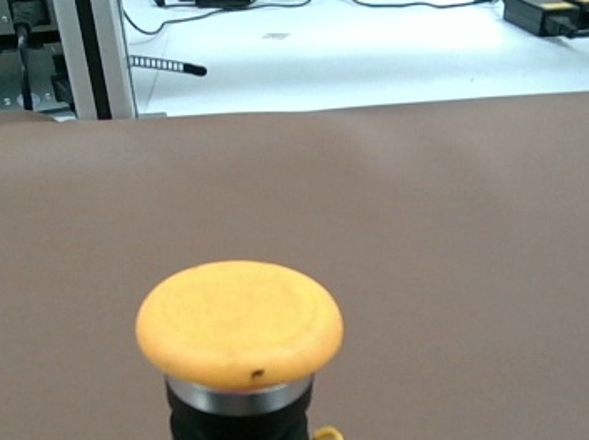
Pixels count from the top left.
Any idea how far the spot at pixel 371,360 is from the button at pixel 241,367 (centimeters)? Leave out the unit.
15.2
Between the spot at pixel 539,359 and the spot at pixel 384,250, how much farther out is the latter (centimeters)? Leave out the unit.
7.6
So how far away from us is the spot at pixel 446,307 in this picture (centimeters)? Leave out the unit.
28.3
As seen in the photo, which lies farther from the camera: the spot at pixel 473,32 or the button at pixel 241,367?
spot at pixel 473,32
Is the spot at pixel 152,212 or the spot at pixel 371,360 the nearer one?
spot at pixel 371,360
What's the depth of the spot at pixel 104,295 in this frame (centimeters)? Leave out the unit.
29.6
Quick check: how far is the spot at pixel 152,212 from the spot at pixel 384,250 (centimeters)? Leave out the unit.
13.4
